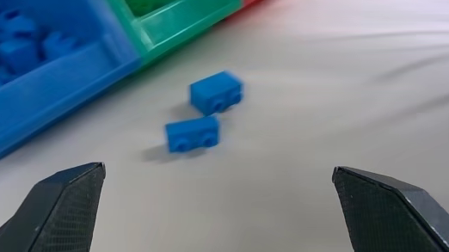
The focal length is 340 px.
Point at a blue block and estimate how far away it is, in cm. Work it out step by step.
Position in the image: (218, 91)
Endpoints: (191, 104), (242, 83)
Span in the image = sqrt((242 - 191)^2 + (104 - 83)^2) = 55 px
Physical span ≈ 3.7 cm
Distance = focal length * physical span / span in the image = 340 * 3.7 / 55 = 22.9 cm
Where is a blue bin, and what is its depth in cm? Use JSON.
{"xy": [25, 41], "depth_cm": 23.5}
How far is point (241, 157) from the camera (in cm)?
19.8
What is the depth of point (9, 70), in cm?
23.7
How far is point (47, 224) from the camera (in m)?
0.07
